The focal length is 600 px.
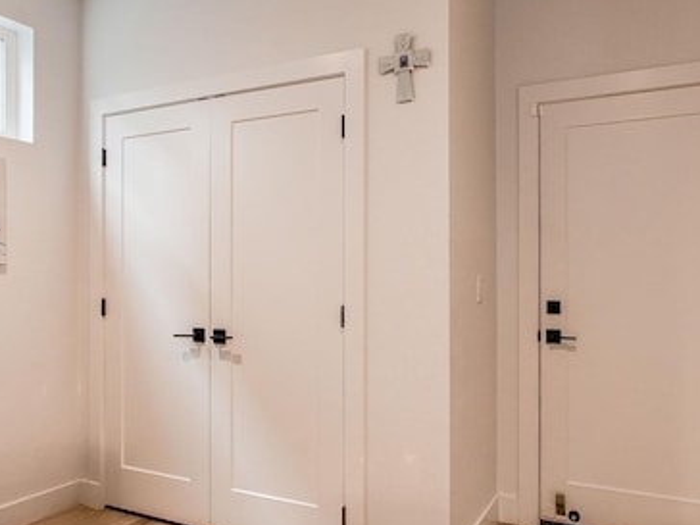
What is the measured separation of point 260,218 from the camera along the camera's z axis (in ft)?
9.15

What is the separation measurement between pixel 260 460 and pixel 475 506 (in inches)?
39.3

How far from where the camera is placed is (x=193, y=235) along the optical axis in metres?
2.98

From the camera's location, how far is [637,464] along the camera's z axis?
9.00 feet

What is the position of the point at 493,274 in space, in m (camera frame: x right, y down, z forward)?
(0.72, 0.06, 2.98)

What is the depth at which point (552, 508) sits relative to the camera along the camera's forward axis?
9.53ft

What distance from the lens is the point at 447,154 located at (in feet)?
7.72

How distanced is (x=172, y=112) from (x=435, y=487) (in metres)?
2.16

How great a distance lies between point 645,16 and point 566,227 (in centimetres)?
103

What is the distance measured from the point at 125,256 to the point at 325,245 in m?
1.21

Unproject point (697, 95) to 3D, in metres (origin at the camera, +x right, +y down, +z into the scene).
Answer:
(1.55, -0.74, 2.64)

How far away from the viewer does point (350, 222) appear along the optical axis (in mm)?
2544

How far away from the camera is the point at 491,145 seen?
2.96 metres

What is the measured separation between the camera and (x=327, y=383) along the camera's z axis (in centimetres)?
262

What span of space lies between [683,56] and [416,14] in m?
1.26

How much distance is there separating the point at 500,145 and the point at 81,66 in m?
2.32

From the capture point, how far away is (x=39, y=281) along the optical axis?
3.17m

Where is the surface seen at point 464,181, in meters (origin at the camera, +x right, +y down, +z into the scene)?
(0.49, -0.34, 2.53)
